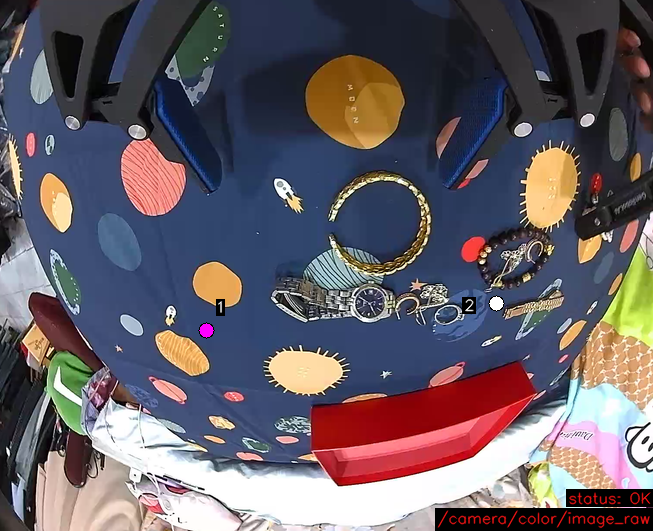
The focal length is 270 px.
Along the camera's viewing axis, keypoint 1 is 185 mm out.
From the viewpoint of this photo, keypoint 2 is 186 mm away.
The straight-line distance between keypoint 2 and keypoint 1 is 229 mm.
